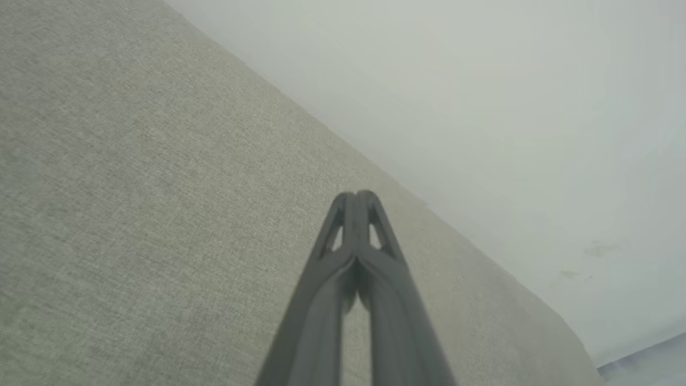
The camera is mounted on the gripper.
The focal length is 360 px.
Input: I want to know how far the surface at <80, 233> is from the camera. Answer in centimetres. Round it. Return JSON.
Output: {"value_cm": 18}
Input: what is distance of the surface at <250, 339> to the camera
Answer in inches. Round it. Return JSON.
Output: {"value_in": 8}
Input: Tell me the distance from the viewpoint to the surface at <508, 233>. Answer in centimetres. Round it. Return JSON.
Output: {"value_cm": 75}
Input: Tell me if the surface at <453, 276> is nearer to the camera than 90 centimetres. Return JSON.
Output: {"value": true}
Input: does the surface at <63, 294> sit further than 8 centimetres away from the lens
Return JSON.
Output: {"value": true}
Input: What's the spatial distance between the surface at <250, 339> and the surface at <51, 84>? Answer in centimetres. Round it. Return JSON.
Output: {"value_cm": 18}
